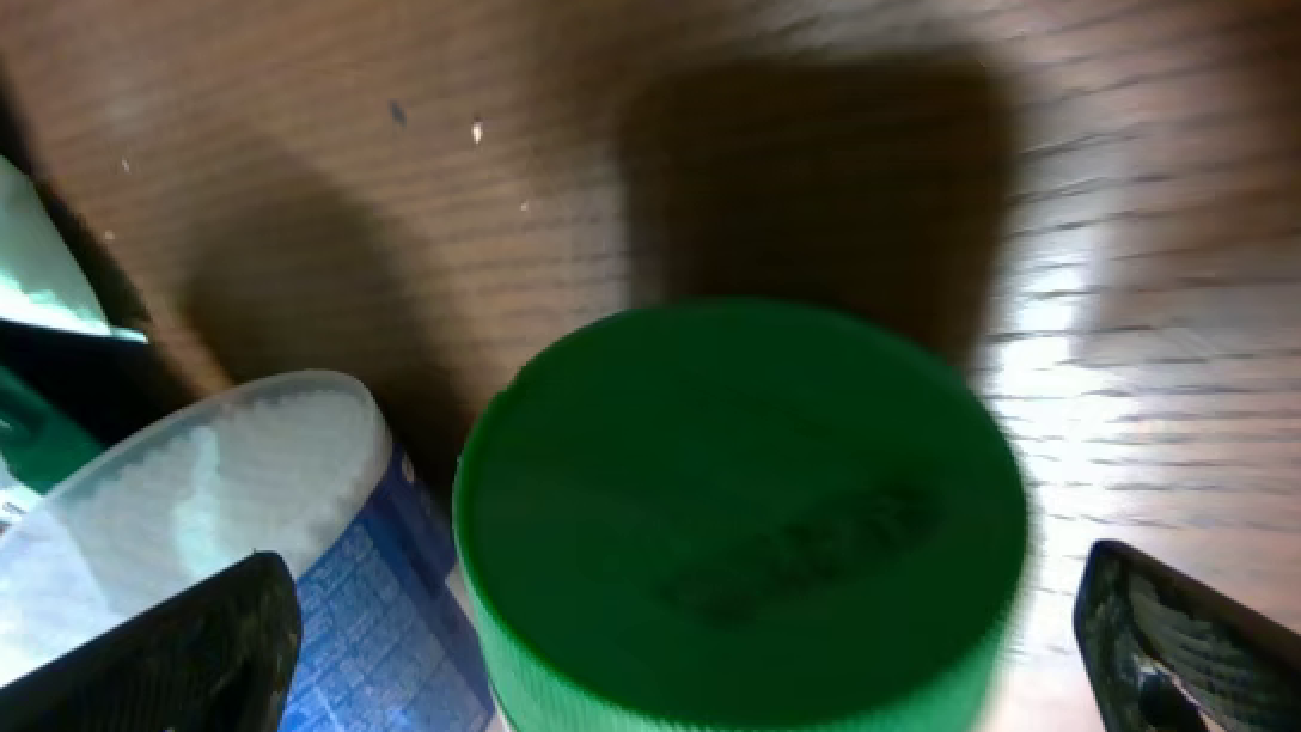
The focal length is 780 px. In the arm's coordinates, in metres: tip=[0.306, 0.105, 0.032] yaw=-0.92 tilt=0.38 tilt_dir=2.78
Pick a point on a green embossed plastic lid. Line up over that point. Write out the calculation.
Green embossed plastic lid: pixel (740, 491)
Where the gripper would land: (758, 394)
Error right in the image ≈ 0.007 m (as if seen from straight overhead; perspective puts the point's pixel left of the landing spot)
Error up in the image ≈ 0.021 m (as if seen from straight overhead; perspective puts the point's pixel below the landing spot)
Image right, in the arm's axes = (cos(yaw), sin(yaw)) = (cos(-0.92), sin(-0.92)) = (0.606, -0.796)
Image up, in the arm's axes = (-sin(yaw), cos(yaw)) = (0.796, 0.606)
Move = error right × image right + error up × image up = 0.007 × (0.606, -0.796) + 0.021 × (0.796, 0.606) = (0.021, 0.007) m
Goal = tip + move = (0.306, 0.105) + (0.021, 0.007) = (0.327, 0.112) m
Length of the move = √(0.021² + 0.007²) = 0.022 m
Lined up already (within 0.02 m)? 0.022 ≥ 0.02, so no
